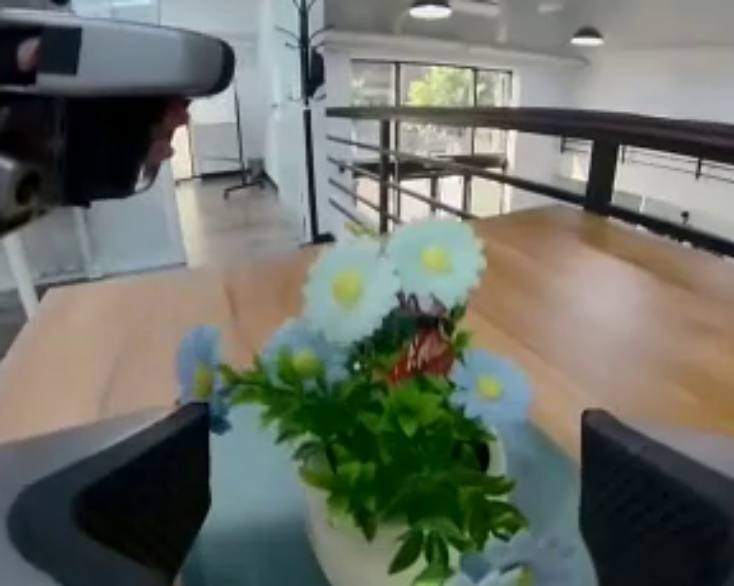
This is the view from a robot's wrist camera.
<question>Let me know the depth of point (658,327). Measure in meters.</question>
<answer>0.374 meters</answer>
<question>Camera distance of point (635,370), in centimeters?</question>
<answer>32.0 centimeters</answer>
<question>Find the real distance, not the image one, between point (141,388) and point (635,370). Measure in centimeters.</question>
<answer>45.8 centimeters</answer>
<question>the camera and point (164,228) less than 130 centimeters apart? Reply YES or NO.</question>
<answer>NO</answer>
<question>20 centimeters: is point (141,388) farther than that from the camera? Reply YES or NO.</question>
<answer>YES</answer>
